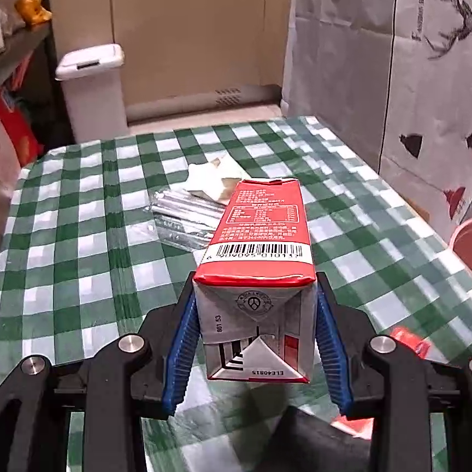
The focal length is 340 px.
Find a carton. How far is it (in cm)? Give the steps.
Pixel: (257, 275)
Opposite edges: (193, 280), (316, 280)
Size in the image = 316 - 193 = 123 px
Real size ≈ 3.7 cm
Distance from the camera = focal length × real size / size in the image = 340 × 3.7 / 123 = 10.2 cm
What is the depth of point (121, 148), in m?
0.46
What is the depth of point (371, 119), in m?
0.80
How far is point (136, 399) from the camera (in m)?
0.06
